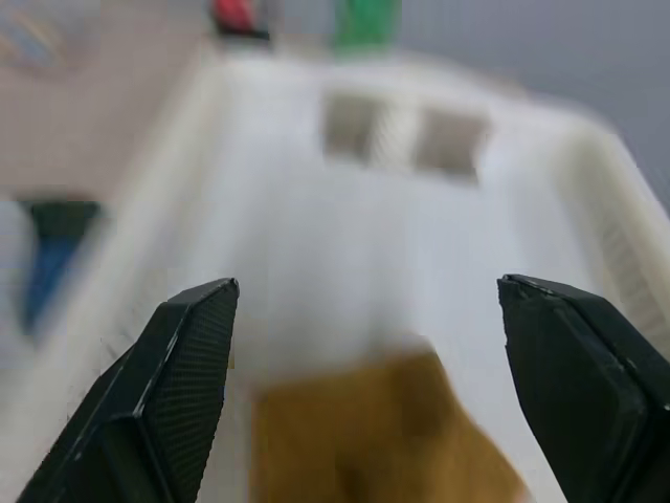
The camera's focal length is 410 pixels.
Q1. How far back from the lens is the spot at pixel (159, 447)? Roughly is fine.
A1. about 6 cm

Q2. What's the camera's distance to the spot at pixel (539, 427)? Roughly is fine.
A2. about 8 cm

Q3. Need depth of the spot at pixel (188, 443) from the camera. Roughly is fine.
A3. about 7 cm

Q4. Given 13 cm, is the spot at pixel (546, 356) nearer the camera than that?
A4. yes

